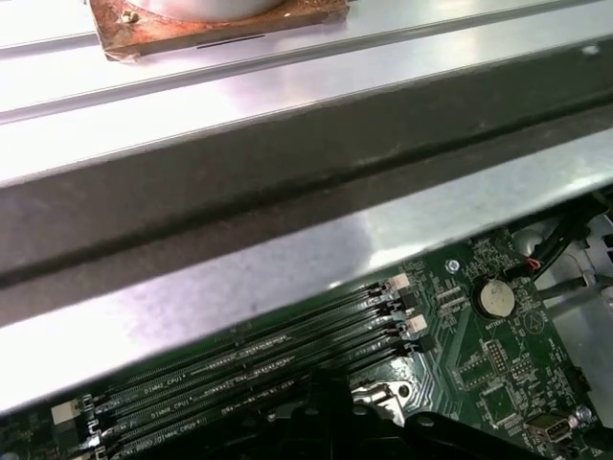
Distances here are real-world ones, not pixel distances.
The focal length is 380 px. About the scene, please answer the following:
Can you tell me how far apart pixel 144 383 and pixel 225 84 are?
6.78 inches

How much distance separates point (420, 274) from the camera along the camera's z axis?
0.665 feet

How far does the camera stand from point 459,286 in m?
0.205

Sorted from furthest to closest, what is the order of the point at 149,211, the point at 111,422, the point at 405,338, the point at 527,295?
1. the point at 527,295
2. the point at 405,338
3. the point at 111,422
4. the point at 149,211

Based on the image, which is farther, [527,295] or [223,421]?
[527,295]

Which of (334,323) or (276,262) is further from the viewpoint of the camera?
(334,323)

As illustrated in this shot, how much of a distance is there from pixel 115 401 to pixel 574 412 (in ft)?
0.746

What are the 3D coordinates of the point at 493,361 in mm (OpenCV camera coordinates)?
(99, 66, 198)

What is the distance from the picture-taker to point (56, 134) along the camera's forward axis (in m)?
0.205

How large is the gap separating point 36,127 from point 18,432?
15.1cm

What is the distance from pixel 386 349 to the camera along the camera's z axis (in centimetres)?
18.6

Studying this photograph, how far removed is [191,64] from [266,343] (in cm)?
17.3

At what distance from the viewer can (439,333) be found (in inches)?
7.73

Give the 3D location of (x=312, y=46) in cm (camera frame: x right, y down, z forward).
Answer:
(0.5, -12.5, 25.0)

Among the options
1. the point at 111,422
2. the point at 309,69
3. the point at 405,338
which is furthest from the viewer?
the point at 309,69

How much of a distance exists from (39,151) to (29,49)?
0.222 ft

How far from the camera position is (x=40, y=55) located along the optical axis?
0.710 ft

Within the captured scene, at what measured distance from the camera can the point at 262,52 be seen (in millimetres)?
243

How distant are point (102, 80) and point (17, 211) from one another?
8.90 inches

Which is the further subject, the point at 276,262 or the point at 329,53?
the point at 329,53

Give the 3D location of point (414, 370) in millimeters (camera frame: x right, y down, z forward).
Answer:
(54, 68, 189)

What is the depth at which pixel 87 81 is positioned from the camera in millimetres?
217

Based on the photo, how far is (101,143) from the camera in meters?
0.207
